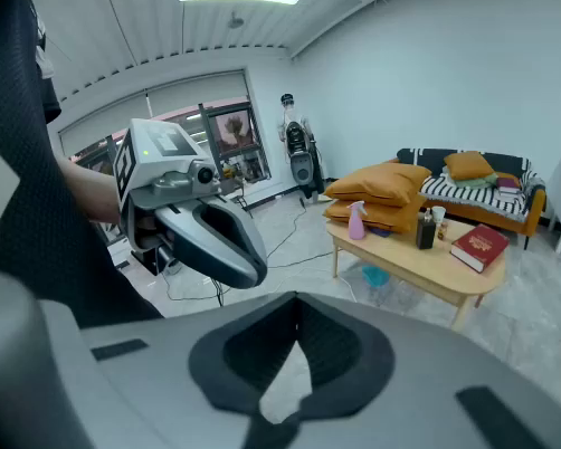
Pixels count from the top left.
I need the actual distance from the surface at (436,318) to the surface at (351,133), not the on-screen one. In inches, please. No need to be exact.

The vector from the surface at (436,318) to the surface at (351,133) has a length of 107 inches.

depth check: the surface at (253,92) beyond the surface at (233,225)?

yes

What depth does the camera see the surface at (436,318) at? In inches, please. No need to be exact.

The surface at (436,318) appears at a camera distance of 26 inches.

